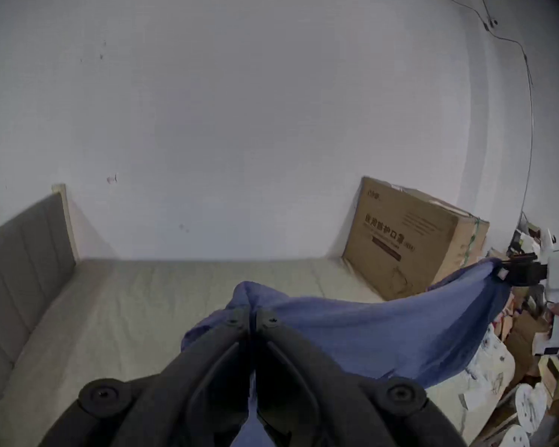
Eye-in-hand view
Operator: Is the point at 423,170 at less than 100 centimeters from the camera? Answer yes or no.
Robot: No.
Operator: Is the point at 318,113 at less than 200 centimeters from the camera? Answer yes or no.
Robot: Yes.
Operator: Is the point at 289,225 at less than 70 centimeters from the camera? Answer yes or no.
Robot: No.
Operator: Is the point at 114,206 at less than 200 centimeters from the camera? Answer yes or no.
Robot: Yes.
